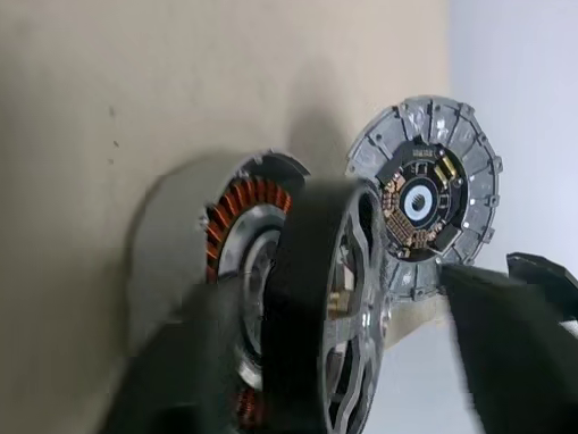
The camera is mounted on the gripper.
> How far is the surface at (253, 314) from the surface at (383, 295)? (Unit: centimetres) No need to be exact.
5 cm
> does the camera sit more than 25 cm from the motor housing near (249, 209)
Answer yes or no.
no
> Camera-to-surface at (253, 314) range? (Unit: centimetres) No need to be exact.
12 cm
